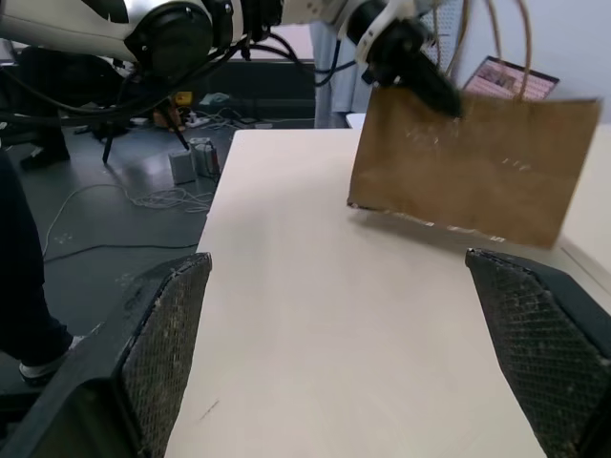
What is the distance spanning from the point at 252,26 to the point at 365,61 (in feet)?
0.365

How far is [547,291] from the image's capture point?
0.071 meters

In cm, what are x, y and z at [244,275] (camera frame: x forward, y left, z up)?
(35.7, 5.3, -4.4)

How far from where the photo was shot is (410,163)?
0.379 m

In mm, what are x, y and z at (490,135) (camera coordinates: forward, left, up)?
(342, -173, 86)

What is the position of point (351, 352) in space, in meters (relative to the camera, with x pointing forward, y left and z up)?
(0.278, -0.038, -0.092)

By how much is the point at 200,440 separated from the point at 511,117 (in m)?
0.353

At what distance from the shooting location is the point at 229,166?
1.853ft

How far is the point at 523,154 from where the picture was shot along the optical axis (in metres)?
0.331

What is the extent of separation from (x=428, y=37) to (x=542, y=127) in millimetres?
126

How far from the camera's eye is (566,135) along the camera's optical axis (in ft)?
1.030

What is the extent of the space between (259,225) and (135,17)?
227mm

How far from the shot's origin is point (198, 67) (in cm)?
34.0

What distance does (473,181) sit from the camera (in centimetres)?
35.3

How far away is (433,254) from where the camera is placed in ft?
1.253

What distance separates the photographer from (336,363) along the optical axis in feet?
0.889

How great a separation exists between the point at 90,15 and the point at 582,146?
40.1cm

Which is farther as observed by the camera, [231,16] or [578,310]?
[231,16]

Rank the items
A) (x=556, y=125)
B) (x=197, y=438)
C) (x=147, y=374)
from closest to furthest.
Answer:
(x=147, y=374) → (x=197, y=438) → (x=556, y=125)

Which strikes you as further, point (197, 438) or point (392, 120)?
point (392, 120)

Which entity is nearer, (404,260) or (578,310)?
(578,310)

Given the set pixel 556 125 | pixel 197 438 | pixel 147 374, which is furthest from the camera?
pixel 556 125

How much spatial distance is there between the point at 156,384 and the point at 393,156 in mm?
357
